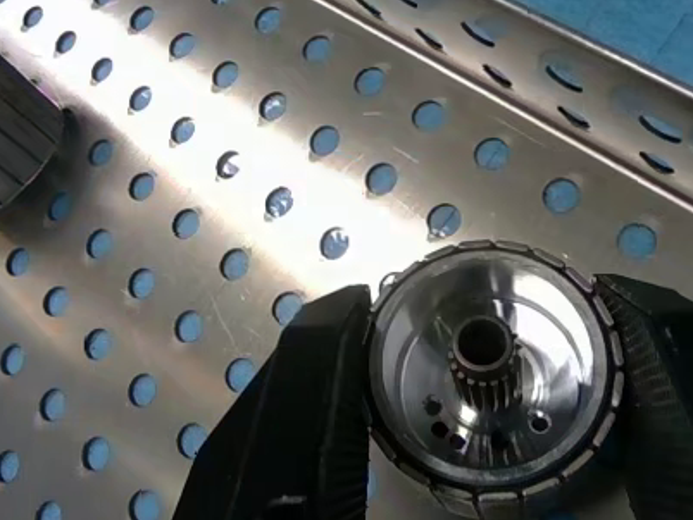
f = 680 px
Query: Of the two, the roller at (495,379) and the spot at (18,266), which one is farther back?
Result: the spot at (18,266)
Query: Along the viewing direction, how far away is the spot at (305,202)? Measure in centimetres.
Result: 14.7 cm
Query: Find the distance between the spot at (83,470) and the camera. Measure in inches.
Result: 6.0 in
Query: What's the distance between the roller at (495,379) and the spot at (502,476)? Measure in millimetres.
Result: 12 mm
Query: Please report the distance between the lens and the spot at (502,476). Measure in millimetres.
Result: 89 mm
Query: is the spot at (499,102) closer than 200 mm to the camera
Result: yes
